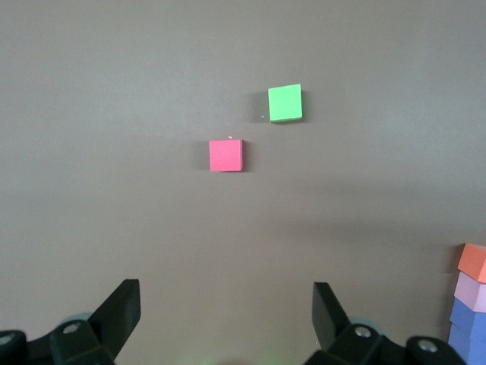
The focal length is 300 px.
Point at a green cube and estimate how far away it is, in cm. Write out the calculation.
Position in the image: (284, 98)
Opposite edges: (284, 86), (286, 120)
Size in the image = sqrt((286 - 284)**2 + (120 - 86)**2) = 34 px
Actual size ~ 6.2 cm
Distance from the camera = focal length * actual size / size in the image = 300 * 6.2 / 34 = 54.7 cm
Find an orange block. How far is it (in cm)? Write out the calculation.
Position in the image: (473, 258)
Opposite edges: (471, 244), (471, 277)
Size in the image = 277 - 244 = 33 px
Actual size ~ 6.6 cm
Distance from the camera = focal length * actual size / size in the image = 300 * 6.6 / 33 = 60.0 cm
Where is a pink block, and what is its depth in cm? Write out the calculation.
Position in the image: (225, 152)
Opposite edges: (209, 155), (241, 155)
Size in the image = 241 - 209 = 32 px
Actual size ~ 6.2 cm
Distance from the camera = focal length * actual size / size in the image = 300 * 6.2 / 32 = 58.1 cm
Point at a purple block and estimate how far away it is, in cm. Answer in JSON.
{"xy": [469, 321], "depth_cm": 59.6}
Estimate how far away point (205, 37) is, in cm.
59.2
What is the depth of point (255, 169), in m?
0.628
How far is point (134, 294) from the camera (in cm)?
14.9
